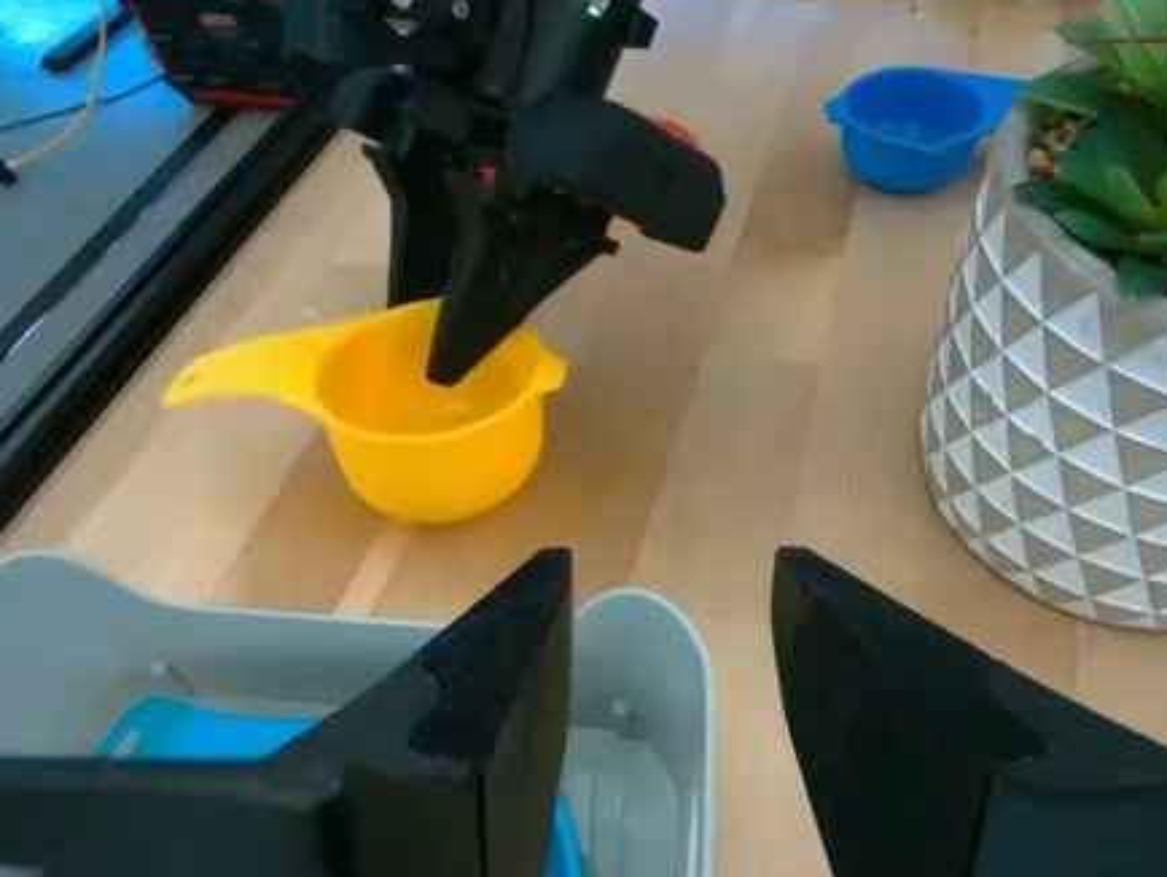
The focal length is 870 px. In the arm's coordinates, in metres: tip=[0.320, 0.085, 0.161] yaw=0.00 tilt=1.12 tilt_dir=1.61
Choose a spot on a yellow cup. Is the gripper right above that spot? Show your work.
Yellow cup: at (434, 445)
Spot straight below the gripper: (676, 851)
Error right in the picture ≈ -0.070 m
Error up in the picture ≈ 0.129 m
Picture right, in the arm's axes = (cos(yaw), sin(yaw)) = (cos(0.00), sin(0.00)) = (1.000, 0.000)
Picture up, in the arm's axes = (-sin(yaw), cos(yaw)) = (0.000, 1.000)
Move = error right · picture right + error up · picture up = -0.070 · (1.000, 0.000) + 0.129 · (0.000, 1.000) = (-0.070, 0.129) m
Target = tip + move = (0.320, 0.085) + (-0.070, 0.129) = (0.250, 0.214) m
Length of the move = √((-0.070)² + 0.129²) = 0.147 m
Lined up (within 0.02 m)? 0.147 ≥ 0.02, so no
